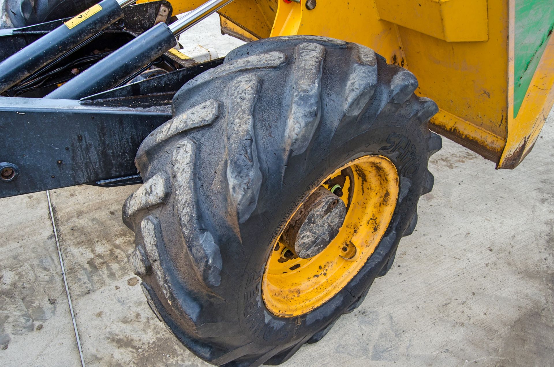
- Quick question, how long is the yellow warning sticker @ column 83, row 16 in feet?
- 0.4 feet
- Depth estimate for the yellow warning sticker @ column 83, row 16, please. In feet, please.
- 5.9 feet
